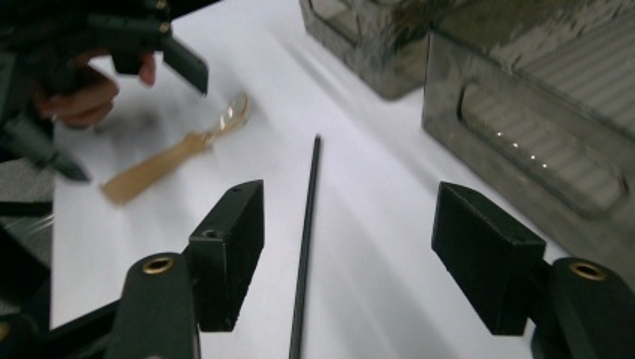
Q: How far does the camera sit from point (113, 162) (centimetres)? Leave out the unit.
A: 27.3
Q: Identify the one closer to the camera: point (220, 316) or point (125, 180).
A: point (220, 316)
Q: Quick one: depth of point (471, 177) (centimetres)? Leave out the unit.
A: 20.0
